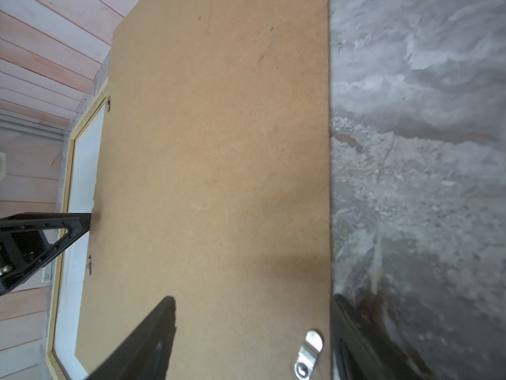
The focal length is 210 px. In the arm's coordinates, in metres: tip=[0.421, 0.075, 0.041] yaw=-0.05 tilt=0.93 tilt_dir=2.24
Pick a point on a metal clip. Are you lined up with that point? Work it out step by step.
Metal clip: at (311, 346)
Where the gripper would land, going straight down: (278, 295)
Error right in the picture ≈ 0.016 m
Error up in the picture ≈ -0.018 m
Picture right, in the arm's axes = (cos(yaw), sin(yaw)) = (cos(-0.05), sin(-0.05)) = (0.999, -0.050)
Picture up, in the arm's axes = (-sin(yaw), cos(yaw)) = (0.050, 0.999)
Move = error right × picture right + error up × picture up = 0.016 × (0.999, -0.050) + (-0.018) × (0.050, 0.999) = (0.015, -0.019) m
Goal = tip + move = (0.421, 0.075) + (0.015, -0.019) = (0.436, 0.056) m
Length of the move = √(0.015² + (-0.019)²) = 0.024 m
Lined up (within 0.02 m)? 0.024 ≥ 0.02, so no
